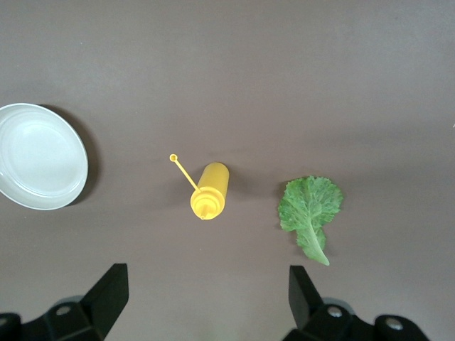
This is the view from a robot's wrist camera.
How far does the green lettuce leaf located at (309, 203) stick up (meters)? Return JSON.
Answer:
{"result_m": 0.034}
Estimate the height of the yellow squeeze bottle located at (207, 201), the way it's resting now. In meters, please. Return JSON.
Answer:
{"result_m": 0.156}
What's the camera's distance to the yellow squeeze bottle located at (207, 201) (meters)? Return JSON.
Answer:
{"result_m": 0.363}
